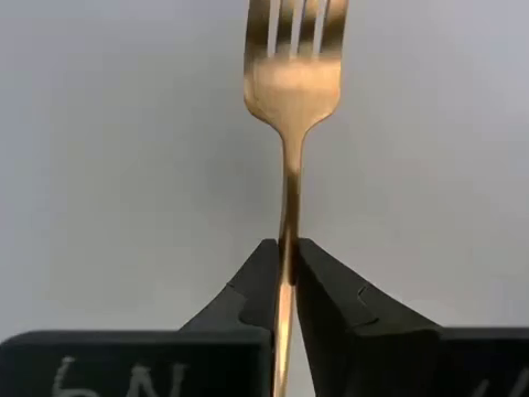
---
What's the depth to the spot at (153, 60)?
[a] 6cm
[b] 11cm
[b]
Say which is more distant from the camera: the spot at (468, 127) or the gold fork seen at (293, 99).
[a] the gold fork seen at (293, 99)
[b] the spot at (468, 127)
[b]
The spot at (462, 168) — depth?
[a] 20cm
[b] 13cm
[b]
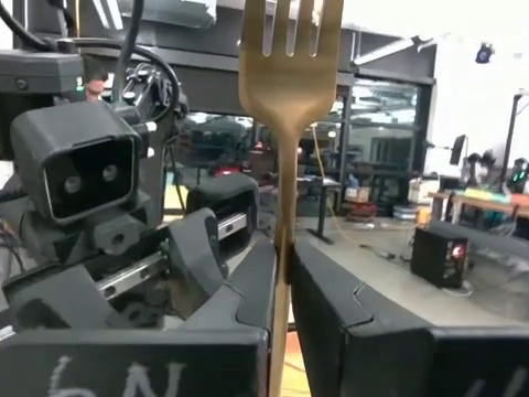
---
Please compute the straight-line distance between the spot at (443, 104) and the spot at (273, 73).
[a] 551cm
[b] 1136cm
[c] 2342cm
[a]
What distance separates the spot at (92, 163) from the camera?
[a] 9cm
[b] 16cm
[b]
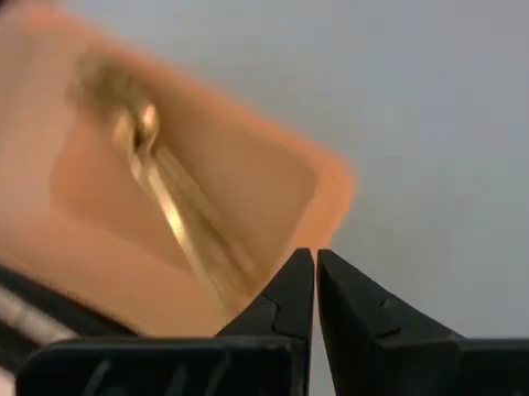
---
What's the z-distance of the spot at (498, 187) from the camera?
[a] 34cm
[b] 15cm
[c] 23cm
[c]
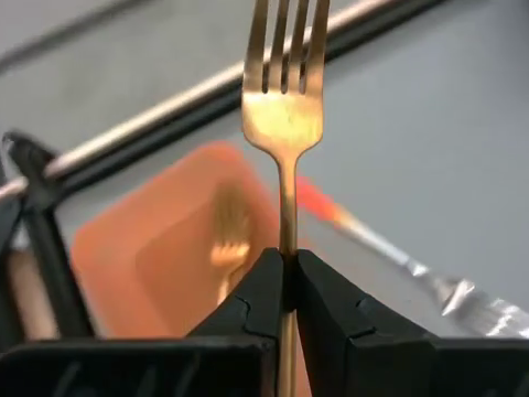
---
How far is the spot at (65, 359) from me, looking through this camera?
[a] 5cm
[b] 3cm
[b]
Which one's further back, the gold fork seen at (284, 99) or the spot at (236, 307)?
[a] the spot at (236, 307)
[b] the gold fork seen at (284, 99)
[b]
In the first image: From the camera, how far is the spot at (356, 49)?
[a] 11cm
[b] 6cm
[a]
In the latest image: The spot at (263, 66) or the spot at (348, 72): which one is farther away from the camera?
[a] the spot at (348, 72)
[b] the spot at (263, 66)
[a]
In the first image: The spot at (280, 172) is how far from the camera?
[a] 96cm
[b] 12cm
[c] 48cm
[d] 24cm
[b]
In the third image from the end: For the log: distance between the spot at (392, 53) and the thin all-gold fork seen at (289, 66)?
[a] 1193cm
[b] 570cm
[b]
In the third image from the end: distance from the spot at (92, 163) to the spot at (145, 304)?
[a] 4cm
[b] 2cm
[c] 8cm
[c]
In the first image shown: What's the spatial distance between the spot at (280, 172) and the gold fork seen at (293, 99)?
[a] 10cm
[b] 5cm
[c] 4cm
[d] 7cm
[c]
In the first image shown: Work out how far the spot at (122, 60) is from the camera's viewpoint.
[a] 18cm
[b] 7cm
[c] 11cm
[c]
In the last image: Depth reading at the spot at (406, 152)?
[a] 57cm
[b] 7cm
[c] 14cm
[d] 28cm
[d]
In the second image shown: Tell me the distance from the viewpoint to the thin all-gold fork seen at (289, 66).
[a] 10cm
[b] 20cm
[a]
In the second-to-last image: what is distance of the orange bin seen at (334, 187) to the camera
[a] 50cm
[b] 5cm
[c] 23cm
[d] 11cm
[c]
